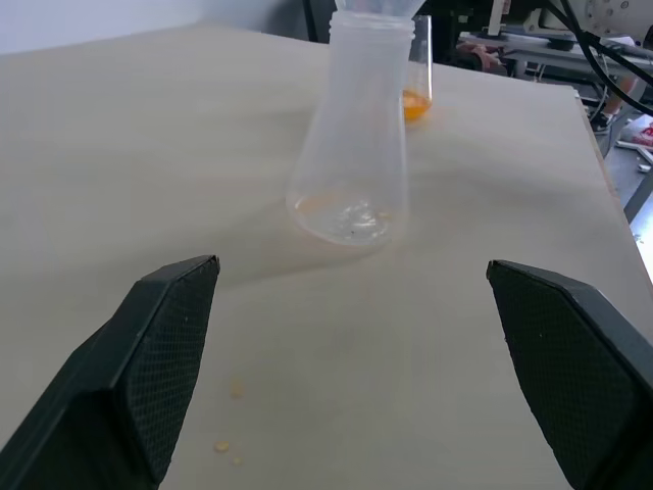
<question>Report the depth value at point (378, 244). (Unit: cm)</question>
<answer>Looks like 27.0 cm.</answer>
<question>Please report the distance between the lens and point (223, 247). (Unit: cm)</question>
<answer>I'd estimate 25.5 cm.</answer>
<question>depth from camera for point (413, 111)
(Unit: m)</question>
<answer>About 0.450 m.</answer>
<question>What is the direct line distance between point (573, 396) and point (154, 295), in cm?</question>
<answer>Around 7.5 cm.</answer>
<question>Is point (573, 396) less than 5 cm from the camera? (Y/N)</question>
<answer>N</answer>
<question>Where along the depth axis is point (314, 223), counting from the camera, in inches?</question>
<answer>Roughly 10.7 in.</answer>
